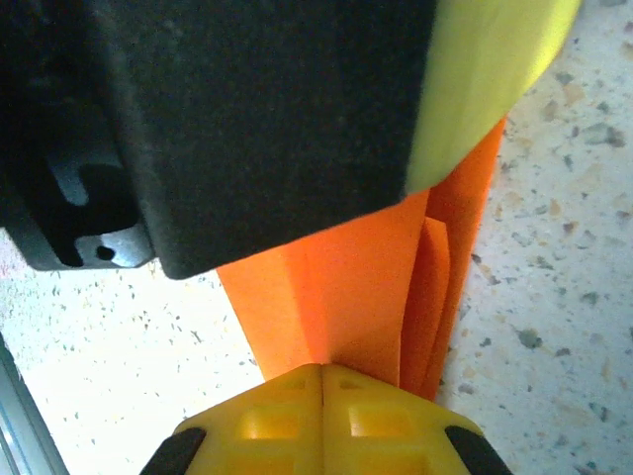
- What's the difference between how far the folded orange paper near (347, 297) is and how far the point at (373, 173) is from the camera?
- 0.037 m
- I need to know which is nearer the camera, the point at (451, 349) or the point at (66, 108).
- the point at (66, 108)
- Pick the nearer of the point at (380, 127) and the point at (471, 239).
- the point at (380, 127)
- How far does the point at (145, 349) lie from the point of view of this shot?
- 0.140 m
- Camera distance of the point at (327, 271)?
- 0.082 m
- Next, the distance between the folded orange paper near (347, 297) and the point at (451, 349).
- 0.024 m
